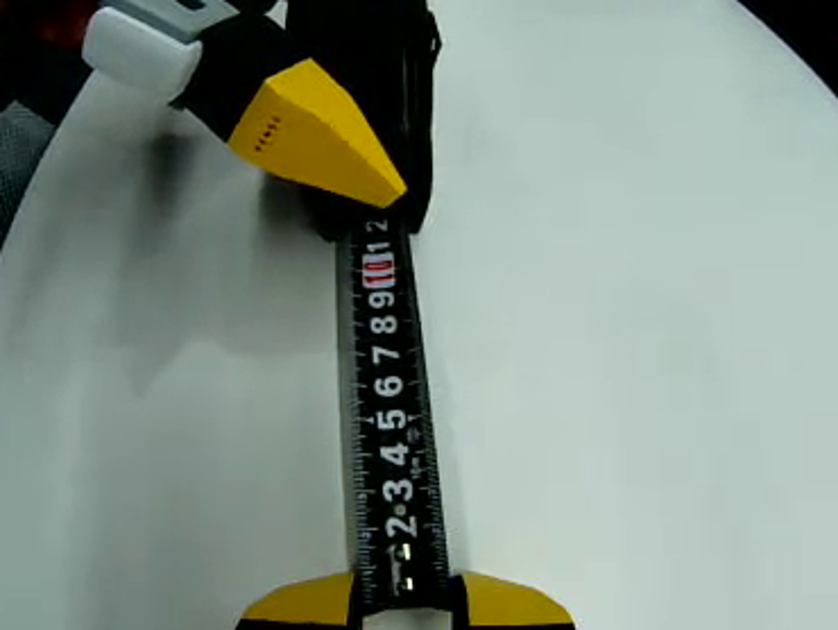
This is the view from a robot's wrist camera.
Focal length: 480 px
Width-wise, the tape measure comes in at 22 millimetres.
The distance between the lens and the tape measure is 110 millimetres.
